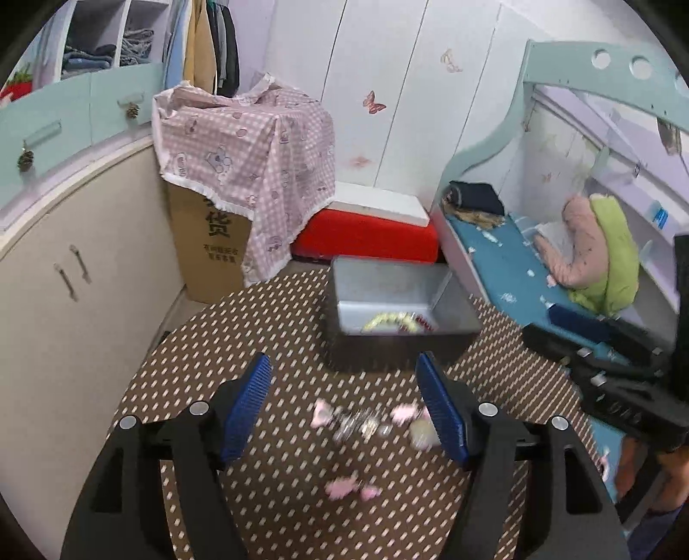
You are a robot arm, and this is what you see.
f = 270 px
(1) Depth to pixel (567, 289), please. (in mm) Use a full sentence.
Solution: From the lens, pixel (567, 289) is about 1041 mm away.
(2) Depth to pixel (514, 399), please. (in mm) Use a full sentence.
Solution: From the lens, pixel (514, 399) is about 252 mm away.
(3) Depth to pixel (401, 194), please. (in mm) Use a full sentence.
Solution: From the lens, pixel (401, 194) is about 1510 mm away.
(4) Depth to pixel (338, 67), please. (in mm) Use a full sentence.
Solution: From the lens, pixel (338, 67) is about 1035 mm away.
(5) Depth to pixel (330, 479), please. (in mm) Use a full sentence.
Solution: From the lens, pixel (330, 479) is about 173 mm away.
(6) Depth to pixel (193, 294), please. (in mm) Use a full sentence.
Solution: From the lens, pixel (193, 294) is about 1122 mm away.
